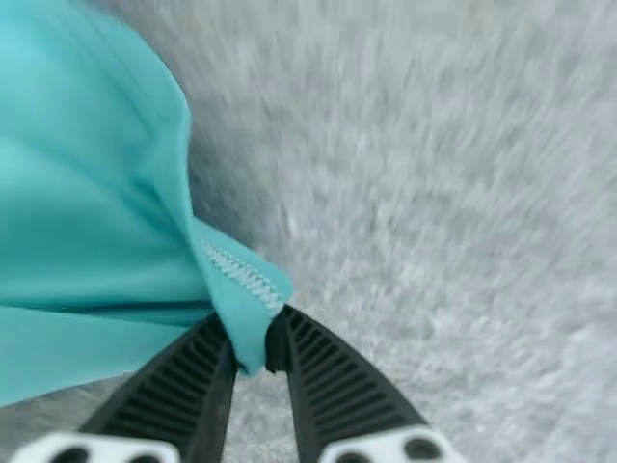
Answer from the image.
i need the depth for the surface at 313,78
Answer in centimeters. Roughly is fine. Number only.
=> 16
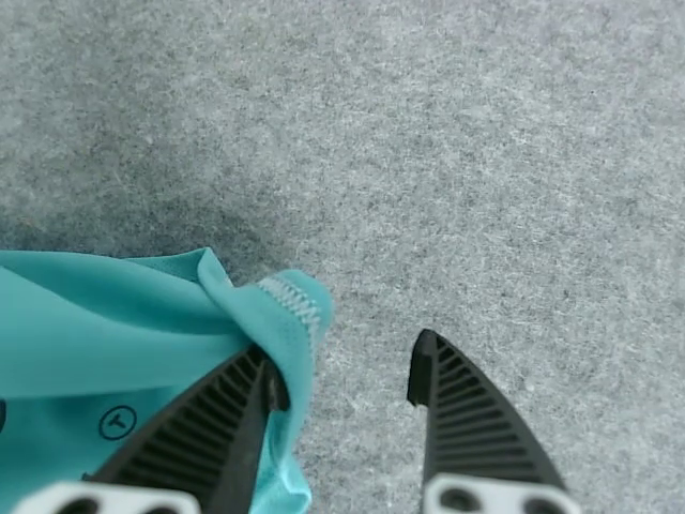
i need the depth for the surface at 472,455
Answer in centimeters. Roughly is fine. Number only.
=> 8
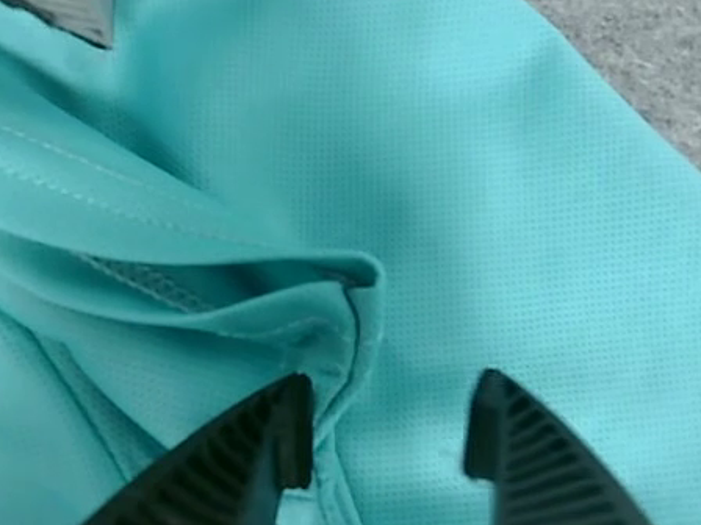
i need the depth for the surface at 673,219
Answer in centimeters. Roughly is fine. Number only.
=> 16
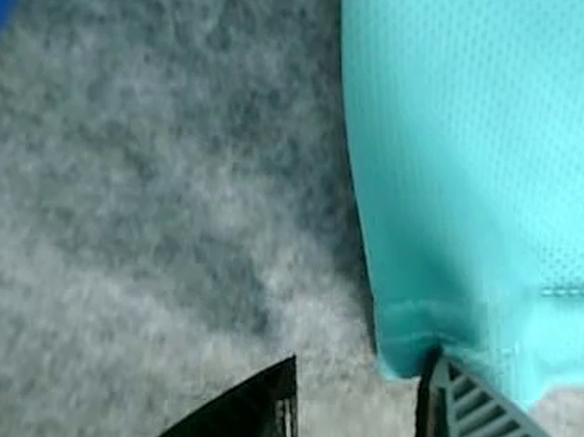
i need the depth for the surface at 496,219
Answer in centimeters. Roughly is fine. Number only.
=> 11
